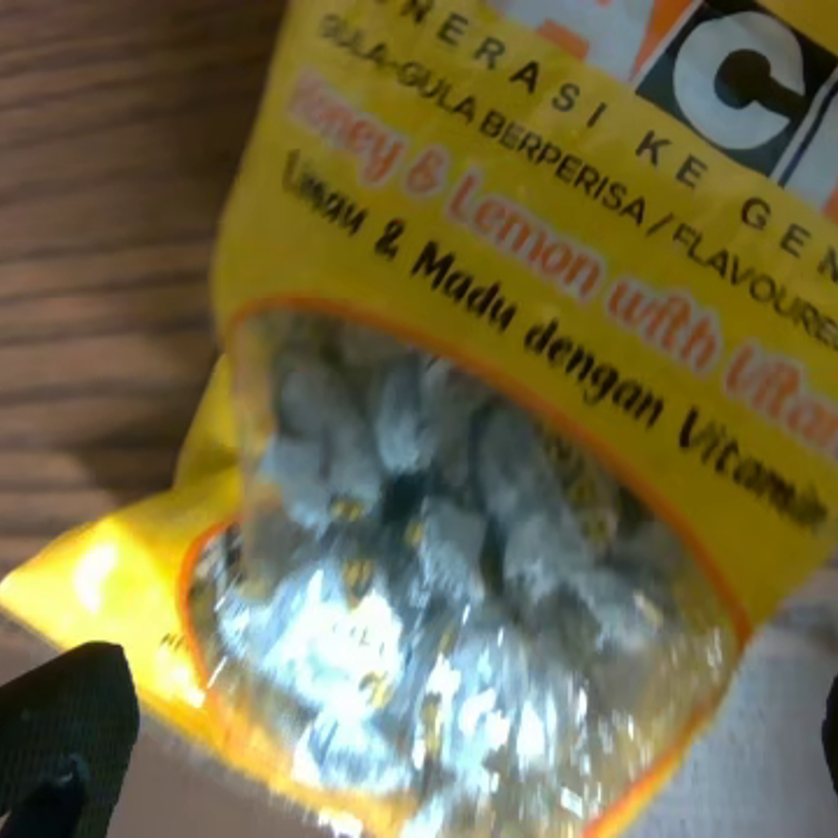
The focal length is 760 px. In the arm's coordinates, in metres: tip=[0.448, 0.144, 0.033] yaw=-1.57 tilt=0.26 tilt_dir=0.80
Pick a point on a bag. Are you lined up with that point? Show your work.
Bag: pixel (662, 247)
Where the gripper would land: (478, 649)
Gap right in the image ≈ 0.020 m
Gap up in the image ≈ 0.055 m
Image right, in the arm's axes = (cos(yaw), sin(yaw)) = (cos(-1.57), sin(-1.57)) = (0.001, -1.000)
Image up, in the arm's axes = (-sin(yaw), cos(yaw)) = (1.000, 0.001)
Move = gap right × image right + gap up × image up = 0.020 × (0.001, -1.000) + 0.055 × (1.000, 0.001) = (0.055, -0.020) m
Target = tip + move = (0.448, 0.144) + (0.055, -0.020) = (0.503, 0.124) m
Distance to move = √(0.055² + (-0.020)²) = 0.059 m
Lined up (within 0.02 m)? 0.059 ≥ 0.02, so no
